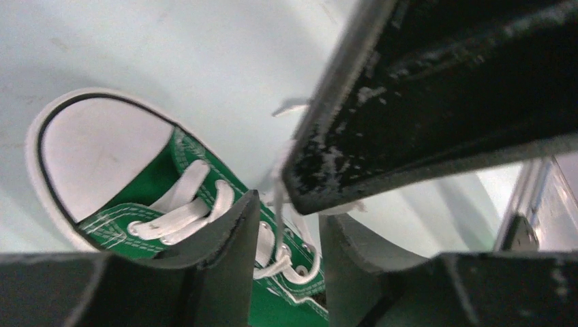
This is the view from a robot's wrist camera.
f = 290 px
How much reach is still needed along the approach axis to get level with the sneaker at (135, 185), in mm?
10 mm
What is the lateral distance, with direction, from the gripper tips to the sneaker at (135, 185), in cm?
8.1 cm left
